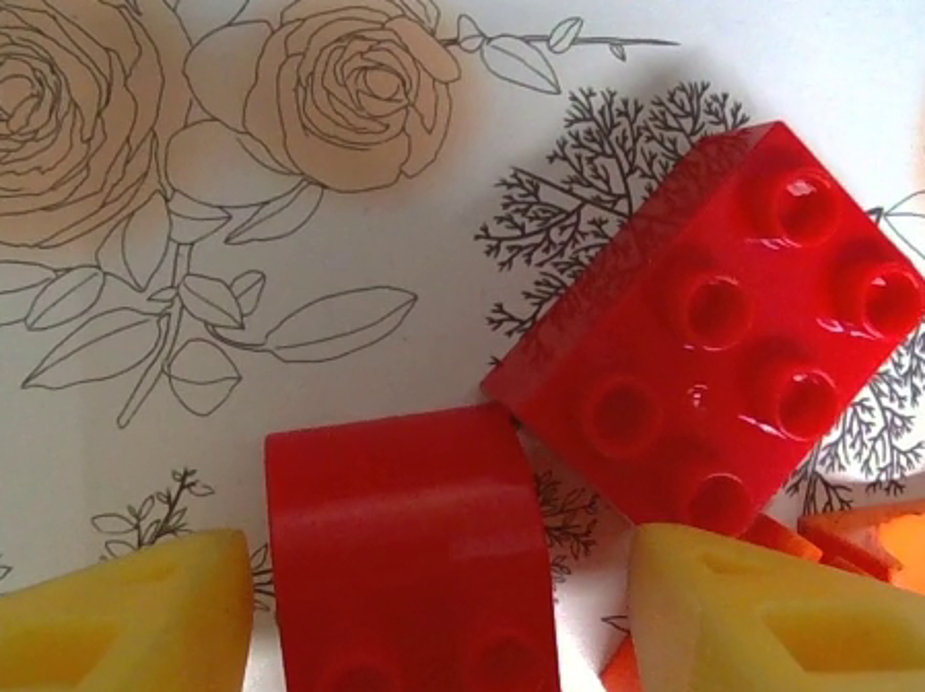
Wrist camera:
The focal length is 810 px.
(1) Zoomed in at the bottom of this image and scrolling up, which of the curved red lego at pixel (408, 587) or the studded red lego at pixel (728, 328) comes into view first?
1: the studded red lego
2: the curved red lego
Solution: 2
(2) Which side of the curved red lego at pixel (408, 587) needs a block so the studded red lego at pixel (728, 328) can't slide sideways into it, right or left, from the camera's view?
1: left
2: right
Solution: 2
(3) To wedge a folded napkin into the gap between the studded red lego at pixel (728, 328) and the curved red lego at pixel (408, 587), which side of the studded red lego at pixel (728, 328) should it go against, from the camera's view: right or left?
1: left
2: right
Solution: 1
